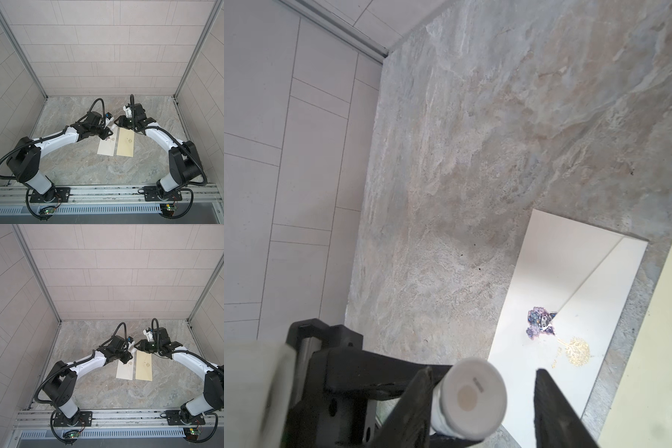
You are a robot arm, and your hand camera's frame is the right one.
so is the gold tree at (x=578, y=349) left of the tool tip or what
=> Nope.
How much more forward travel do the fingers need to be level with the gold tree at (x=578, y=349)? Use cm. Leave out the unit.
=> 9.9
